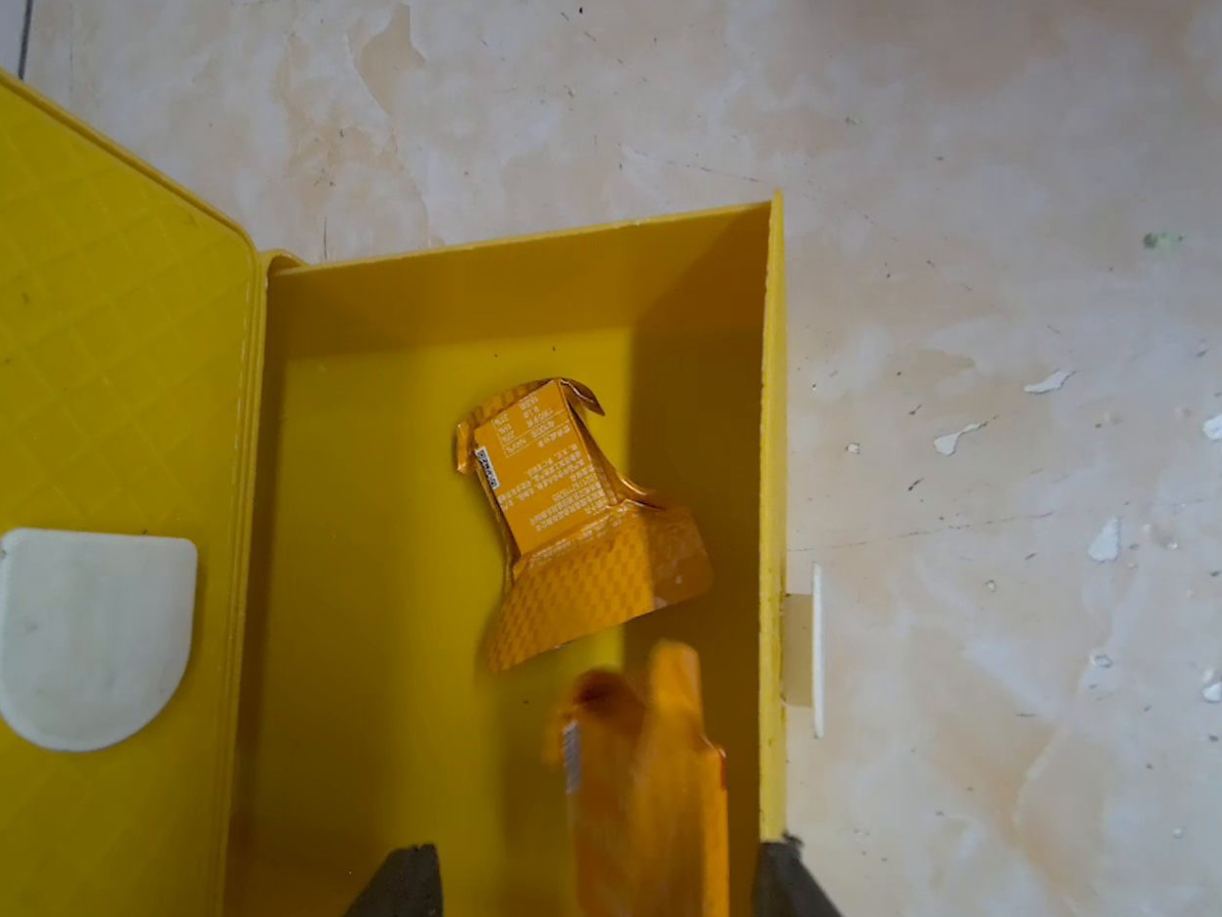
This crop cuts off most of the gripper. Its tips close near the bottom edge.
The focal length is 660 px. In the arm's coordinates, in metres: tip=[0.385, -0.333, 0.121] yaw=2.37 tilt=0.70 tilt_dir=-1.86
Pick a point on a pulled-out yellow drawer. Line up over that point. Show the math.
Pulled-out yellow drawer: pixel (528, 283)
Going straight down, the gripper lands at: (712, 745)
Gap right in the picture ≈ -0.041 m
Gap up in the picture ≈ 0.123 m
Picture right, in the arm's axes = (cos(yaw), sin(yaw)) = (cos(2.37), sin(2.37)) = (-0.717, 0.697)
Picture up, in the arm's axes = (-sin(yaw), cos(yaw)) = (-0.697, -0.717)
Move = gap right · picture right + gap up · picture up = -0.041 · (-0.717, 0.697) + 0.123 · (-0.697, -0.717) = (-0.056, -0.117) m
New position = tip + move = (0.385, -0.333) + (-0.056, -0.117) = (0.329, -0.450) m
Length of the move = √((-0.056)² + (-0.117)²) = 0.130 m
Lined up to begin with (within 0.02 m)? 0.130 ≥ 0.02, so no
